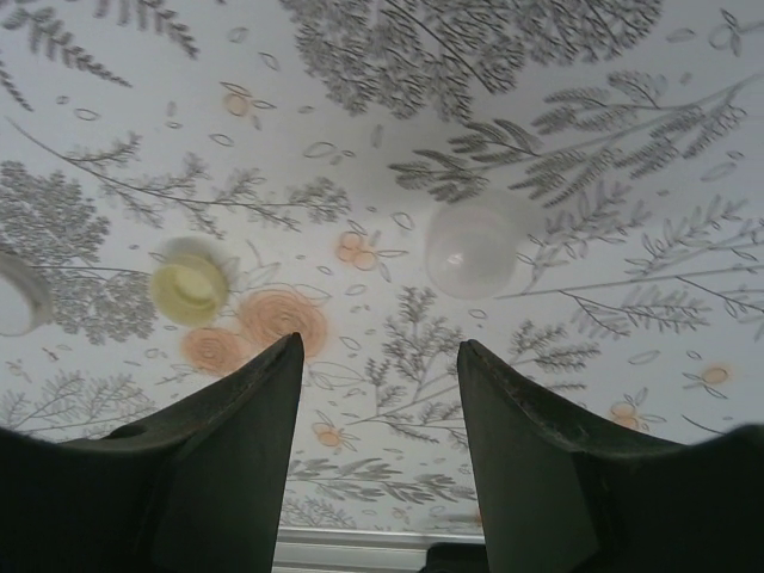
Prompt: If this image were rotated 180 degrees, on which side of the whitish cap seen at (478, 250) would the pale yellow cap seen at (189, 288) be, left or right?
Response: Right

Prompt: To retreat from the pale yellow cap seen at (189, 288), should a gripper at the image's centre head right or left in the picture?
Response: Right

